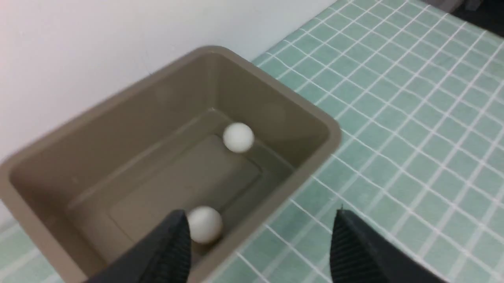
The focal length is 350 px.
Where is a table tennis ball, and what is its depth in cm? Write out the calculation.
Location: (238, 135)
Endpoints: (223, 137), (254, 137)
Apparent span = 254 − 223 = 31 px
Real span ≈ 4.0 cm
Depth = focal length × real span / apparent span = 350 × 4.0 / 31 = 45.2 cm
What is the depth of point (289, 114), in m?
0.44
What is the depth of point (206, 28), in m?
0.46
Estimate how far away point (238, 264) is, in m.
0.39
